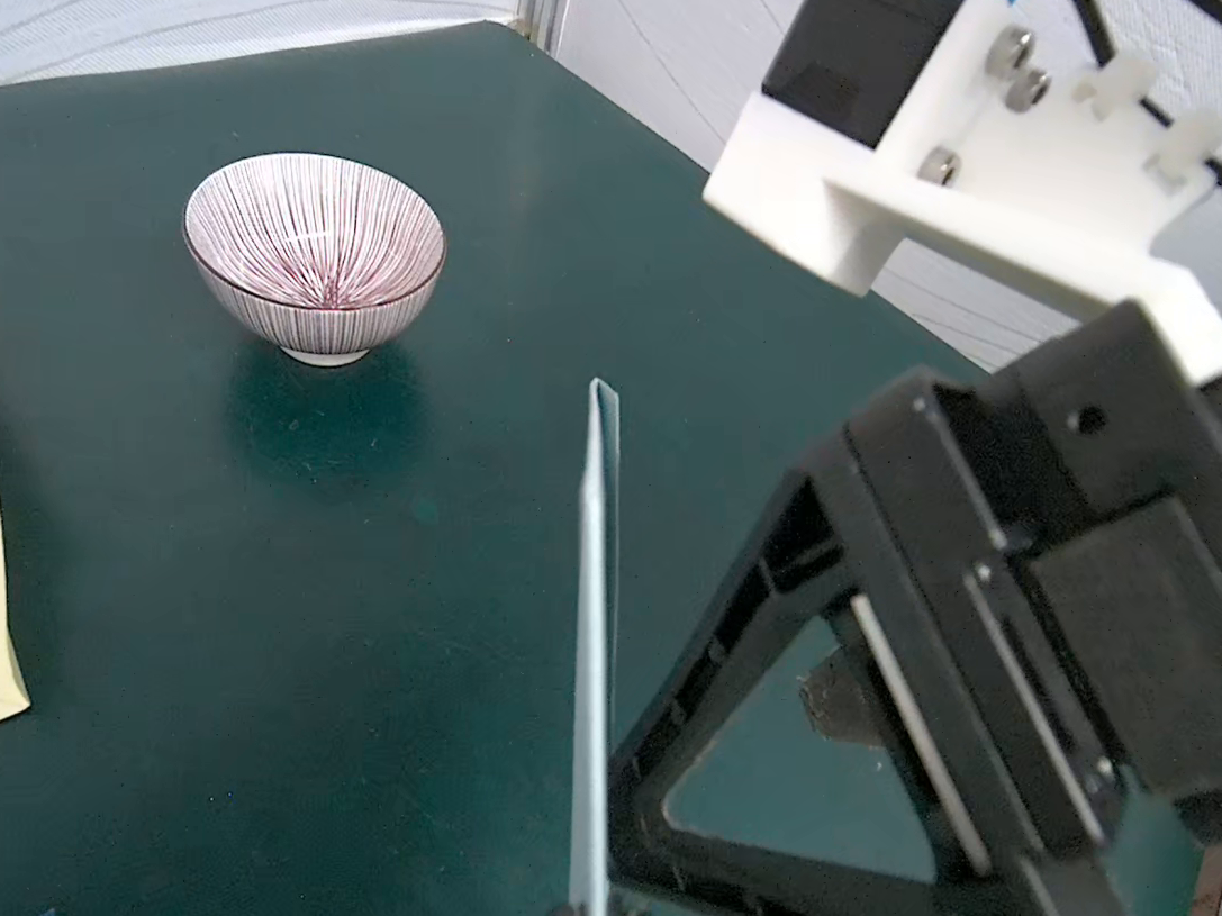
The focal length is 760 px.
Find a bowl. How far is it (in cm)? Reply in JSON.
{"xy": [313, 235], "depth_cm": 38.3}
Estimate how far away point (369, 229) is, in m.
0.388
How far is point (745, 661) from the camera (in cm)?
10.8
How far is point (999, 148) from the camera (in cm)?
12.0
